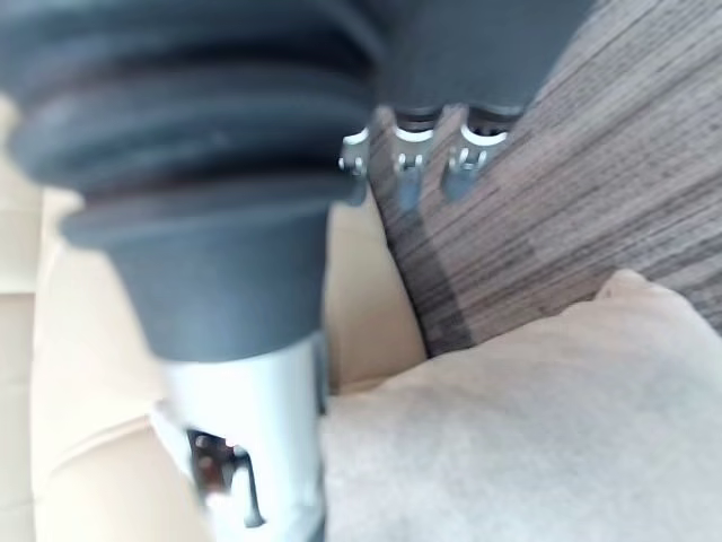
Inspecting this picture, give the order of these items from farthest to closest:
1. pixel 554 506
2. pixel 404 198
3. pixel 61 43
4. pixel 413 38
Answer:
1. pixel 404 198
2. pixel 554 506
3. pixel 413 38
4. pixel 61 43

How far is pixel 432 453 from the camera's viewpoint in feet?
0.460

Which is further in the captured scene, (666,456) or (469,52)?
(666,456)

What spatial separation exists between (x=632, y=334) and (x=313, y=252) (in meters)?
0.255

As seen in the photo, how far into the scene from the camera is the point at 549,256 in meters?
0.367

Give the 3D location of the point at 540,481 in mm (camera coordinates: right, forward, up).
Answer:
(65, 116, -68)

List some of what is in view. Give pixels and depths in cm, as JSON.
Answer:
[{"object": "cushion", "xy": [543, 428], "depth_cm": 13.1}]

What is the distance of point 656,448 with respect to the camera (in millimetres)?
132

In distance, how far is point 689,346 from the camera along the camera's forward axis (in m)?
0.223

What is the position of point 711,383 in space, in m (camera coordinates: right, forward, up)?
(0.212, 0.195, -0.058)

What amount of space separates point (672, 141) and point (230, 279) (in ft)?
1.367

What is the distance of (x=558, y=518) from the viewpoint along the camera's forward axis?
0.388 ft

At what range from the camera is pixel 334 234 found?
409 mm

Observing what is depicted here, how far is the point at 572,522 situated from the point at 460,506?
0.038 metres

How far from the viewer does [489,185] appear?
16.64 inches

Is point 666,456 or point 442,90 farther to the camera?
point 666,456

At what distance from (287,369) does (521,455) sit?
0.330 feet

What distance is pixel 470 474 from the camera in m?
0.127
